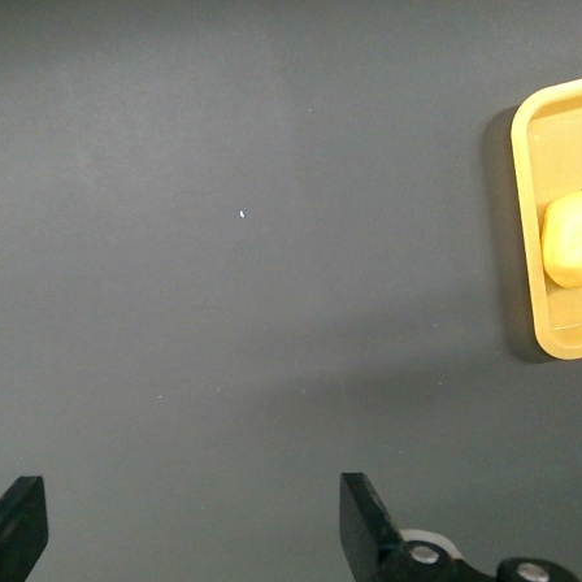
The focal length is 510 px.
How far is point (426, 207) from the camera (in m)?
0.51
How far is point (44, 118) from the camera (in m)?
0.52
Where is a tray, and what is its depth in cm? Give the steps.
Position in the image: (576, 129)
Opposite edges: (574, 81), (574, 357)
Size in pixels = 357 - 81 = 276 px
Physical size ≈ 26.5 cm
Distance = focal length · physical size / size in pixels = 510 · 26.5 / 276 = 49.0 cm
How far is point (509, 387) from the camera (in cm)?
54.5
